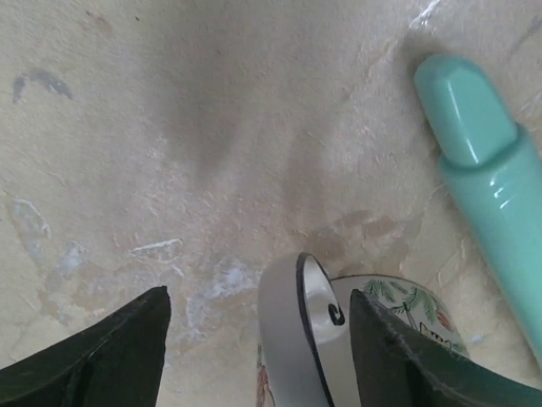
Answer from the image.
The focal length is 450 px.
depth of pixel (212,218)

It's about 0.188 m away.

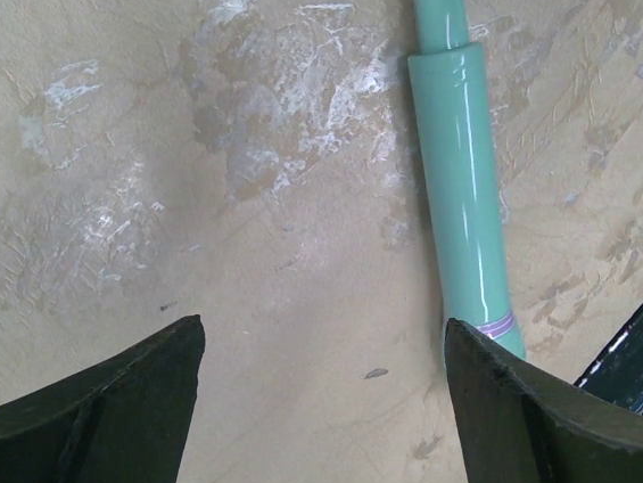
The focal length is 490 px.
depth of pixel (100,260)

It's about 0.227 m away.

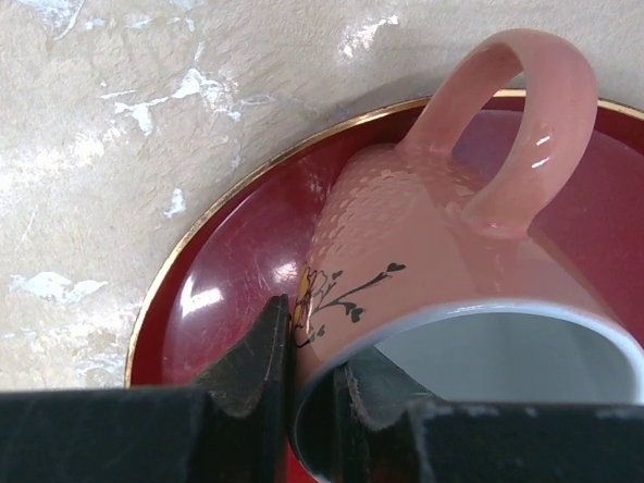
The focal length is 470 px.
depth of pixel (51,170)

It's about 0.188 m away.

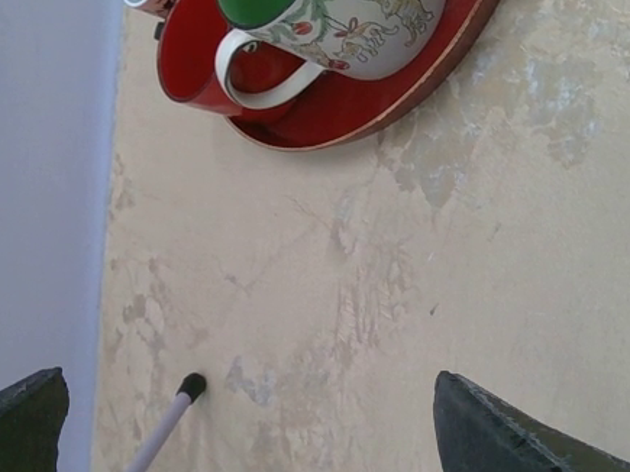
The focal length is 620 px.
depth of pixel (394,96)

It's about 0.426 m away.

